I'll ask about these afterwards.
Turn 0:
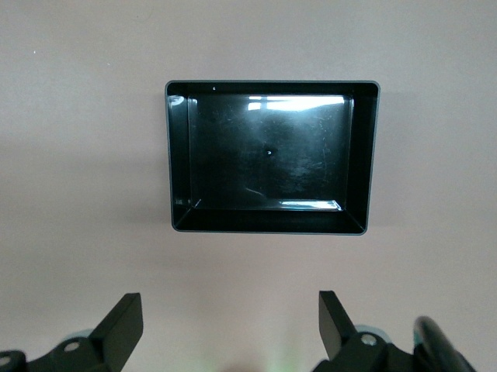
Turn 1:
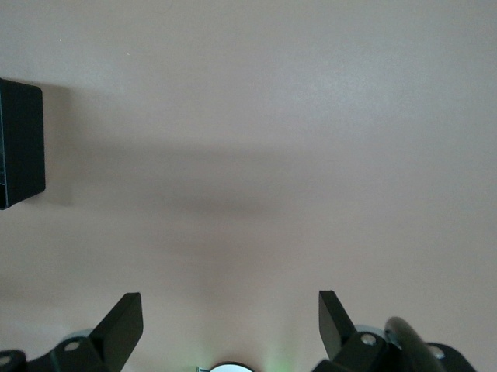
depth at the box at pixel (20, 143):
560 mm
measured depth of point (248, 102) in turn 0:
541 mm
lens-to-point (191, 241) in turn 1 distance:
638 mm
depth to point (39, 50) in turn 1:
586 mm
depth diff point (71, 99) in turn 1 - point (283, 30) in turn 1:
80 mm
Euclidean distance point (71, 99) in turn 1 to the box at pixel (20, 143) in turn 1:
125 mm
